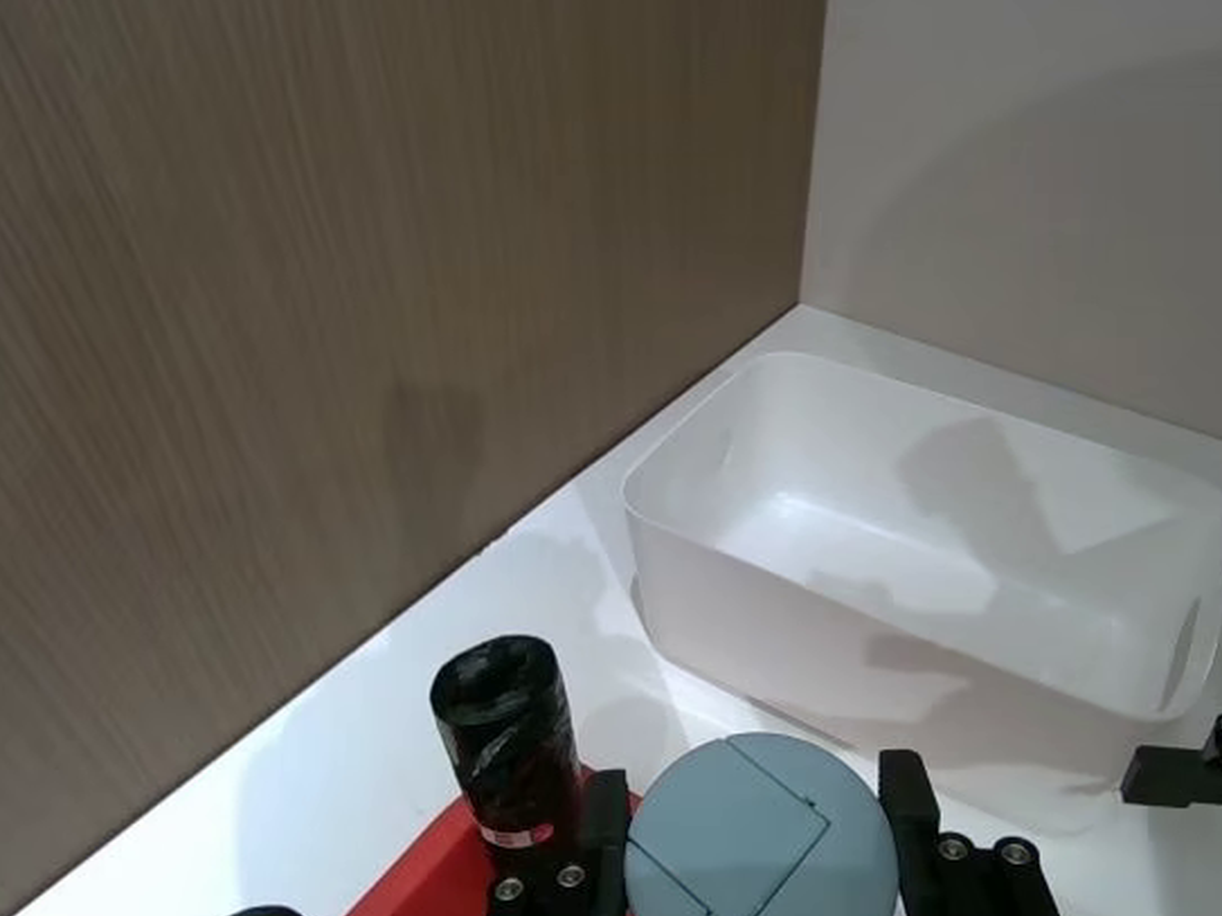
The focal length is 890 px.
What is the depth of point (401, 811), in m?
0.461
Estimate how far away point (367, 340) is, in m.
0.462
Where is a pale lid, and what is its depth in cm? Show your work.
Position in the image: (759, 863)
Edge pixels: (624, 871), (893, 846)
Size in the image = sqrt((893 - 624)^2 + (871 - 846)^2) = 270 px
Real size ≈ 4.9 cm
Distance = focal length * real size / size in the image = 890 * 4.9 / 270 = 16.2 cm
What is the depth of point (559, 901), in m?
0.156
